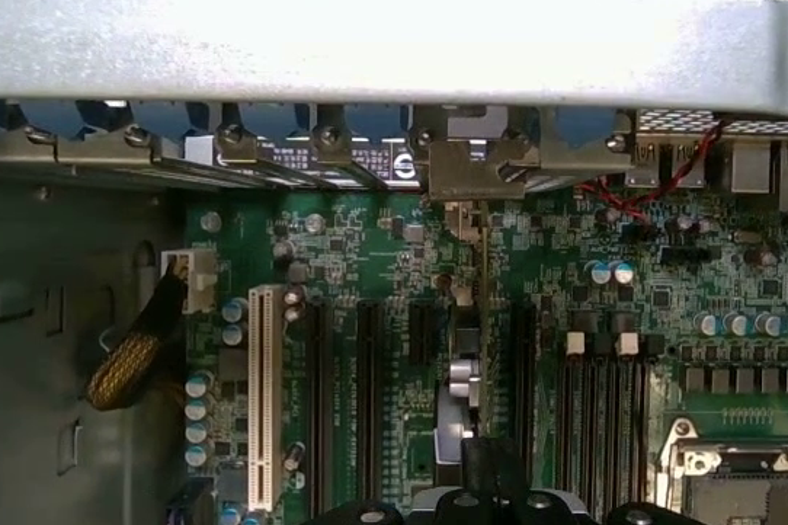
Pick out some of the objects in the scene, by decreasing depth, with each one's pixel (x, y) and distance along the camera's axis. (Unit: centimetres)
- black memory slot: [611, 464], 23.3 cm
- black memory slot: [638, 453], 23.2 cm
- black memory slot: [589, 439], 23.2 cm
- black memory slot: [564, 406], 23.2 cm
- black memory slot: [422, 313], 22.7 cm
- black memory slot: [319, 345], 22.6 cm
- blue capacitor: [234, 310], 22.5 cm
- blue capacitor: [233, 333], 22.5 cm
- black memory slot: [370, 322], 22.5 cm
- blue capacitor: [599, 272], 22.5 cm
- blue capacitor: [622, 272], 22.4 cm
- black memory slot: [522, 314], 22.3 cm
- white expansion slot: [265, 301], 21.8 cm

